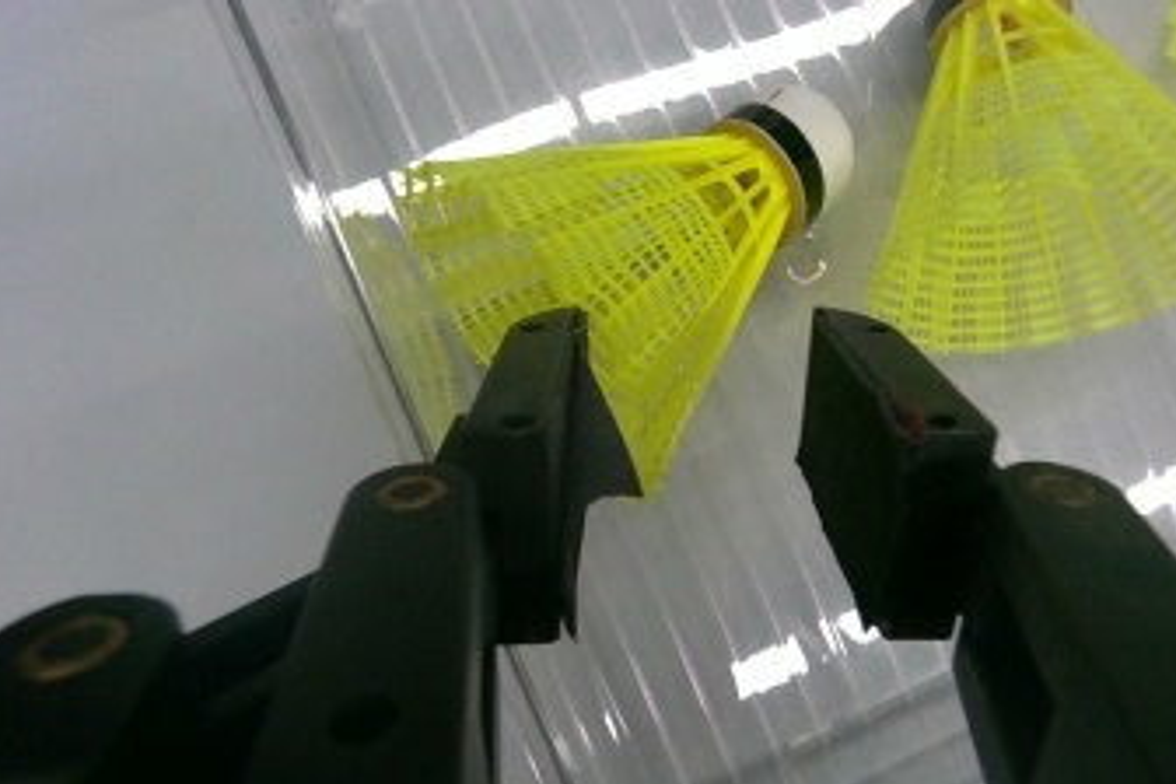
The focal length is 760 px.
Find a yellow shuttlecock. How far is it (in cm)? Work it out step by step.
Position in the image: (1076, 211)
Edge pixels: (1057, 342), (1116, 57)
Size in pixels = √((1116 − 1057)² + (342 − 57)²) = 291 px
Physical size ≈ 5.6 cm
Depth = focal length × physical size / size in pixels = 760 × 5.6 / 291 = 14.6 cm
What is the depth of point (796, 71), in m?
0.17
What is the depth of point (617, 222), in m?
0.12
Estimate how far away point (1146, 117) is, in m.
0.12
